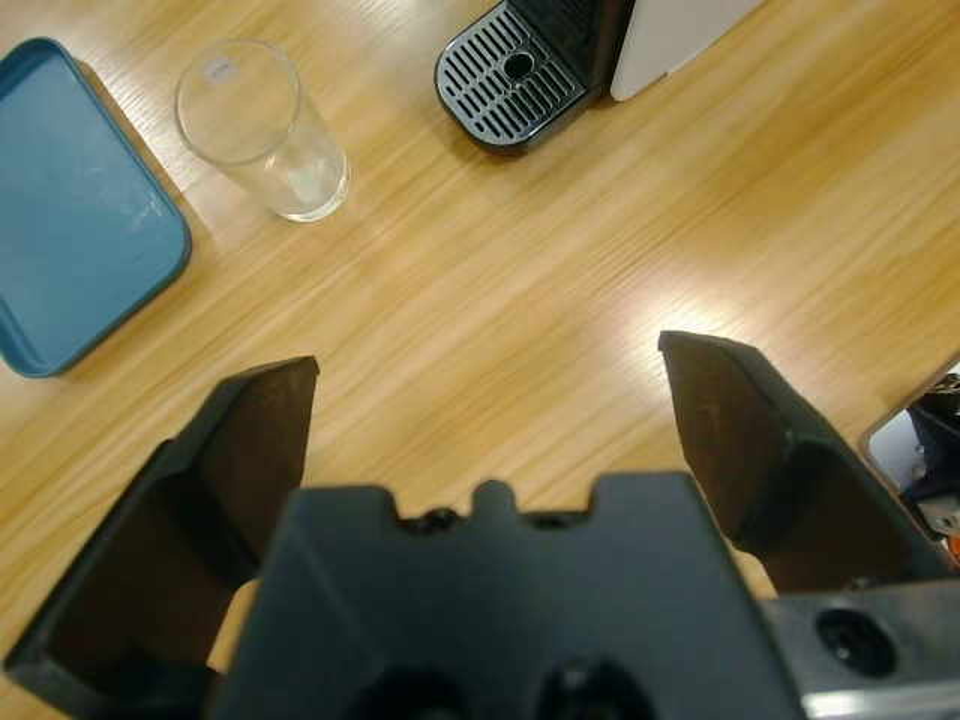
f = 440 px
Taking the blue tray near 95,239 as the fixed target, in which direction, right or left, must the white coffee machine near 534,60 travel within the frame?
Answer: left
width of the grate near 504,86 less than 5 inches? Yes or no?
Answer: Yes
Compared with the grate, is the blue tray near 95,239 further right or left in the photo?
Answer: left
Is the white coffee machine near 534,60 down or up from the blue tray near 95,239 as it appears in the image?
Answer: up
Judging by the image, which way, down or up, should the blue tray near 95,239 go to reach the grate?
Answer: up
